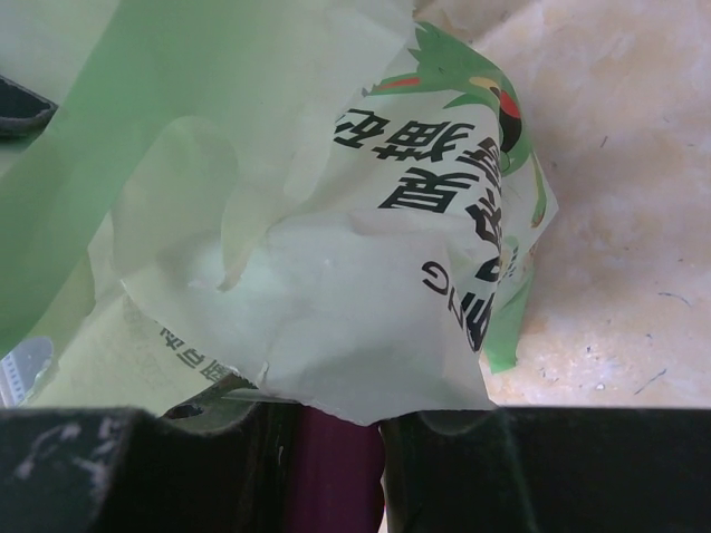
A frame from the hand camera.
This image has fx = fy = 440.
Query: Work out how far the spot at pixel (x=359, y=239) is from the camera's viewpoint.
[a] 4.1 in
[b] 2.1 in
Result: a
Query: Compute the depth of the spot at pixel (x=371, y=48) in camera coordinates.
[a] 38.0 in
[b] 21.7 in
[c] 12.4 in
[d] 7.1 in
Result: d
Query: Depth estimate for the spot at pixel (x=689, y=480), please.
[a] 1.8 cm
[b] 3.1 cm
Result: b
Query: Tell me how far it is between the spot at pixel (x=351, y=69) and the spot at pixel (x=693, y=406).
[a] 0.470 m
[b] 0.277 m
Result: b
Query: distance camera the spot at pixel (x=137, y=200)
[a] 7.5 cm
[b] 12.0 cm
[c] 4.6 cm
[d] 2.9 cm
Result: b
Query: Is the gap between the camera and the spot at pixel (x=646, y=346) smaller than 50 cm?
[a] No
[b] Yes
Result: b
